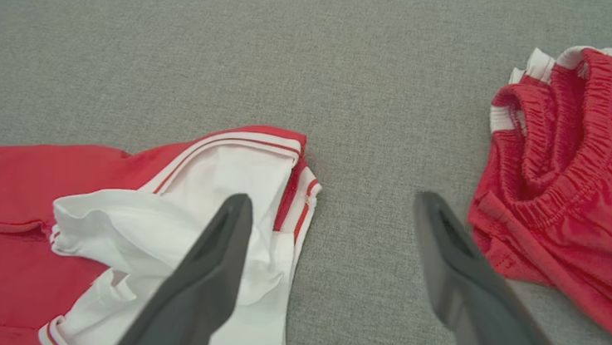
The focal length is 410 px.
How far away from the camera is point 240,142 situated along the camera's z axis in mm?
246

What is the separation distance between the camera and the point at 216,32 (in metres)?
0.351

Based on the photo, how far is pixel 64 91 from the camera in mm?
337

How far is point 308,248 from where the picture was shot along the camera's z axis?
254mm

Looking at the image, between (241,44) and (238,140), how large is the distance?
0.128 metres

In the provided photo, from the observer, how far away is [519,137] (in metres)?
0.252

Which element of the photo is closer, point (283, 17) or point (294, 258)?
point (294, 258)

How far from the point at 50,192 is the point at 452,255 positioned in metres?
0.284

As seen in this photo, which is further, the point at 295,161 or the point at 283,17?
the point at 283,17

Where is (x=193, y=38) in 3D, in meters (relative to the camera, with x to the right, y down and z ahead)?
(-0.097, -0.114, 0.349)

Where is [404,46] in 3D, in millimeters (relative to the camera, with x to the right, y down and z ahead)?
(78, -99, 319)

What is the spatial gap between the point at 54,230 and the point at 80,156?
68mm

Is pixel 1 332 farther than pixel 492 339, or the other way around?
pixel 1 332

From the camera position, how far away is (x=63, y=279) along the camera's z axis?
0.261 meters

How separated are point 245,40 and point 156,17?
0.094 m

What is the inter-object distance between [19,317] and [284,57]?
25.5 cm

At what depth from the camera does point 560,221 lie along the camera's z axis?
0.683 feet

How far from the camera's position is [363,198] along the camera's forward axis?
26.3cm

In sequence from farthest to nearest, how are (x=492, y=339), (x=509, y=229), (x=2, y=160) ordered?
(x=2, y=160), (x=509, y=229), (x=492, y=339)

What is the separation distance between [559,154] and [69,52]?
386mm

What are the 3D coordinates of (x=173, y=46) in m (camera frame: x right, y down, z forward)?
(-0.113, -0.106, 0.346)

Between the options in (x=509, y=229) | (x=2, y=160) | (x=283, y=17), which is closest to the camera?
(x=509, y=229)

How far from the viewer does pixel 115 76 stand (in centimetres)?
33.7
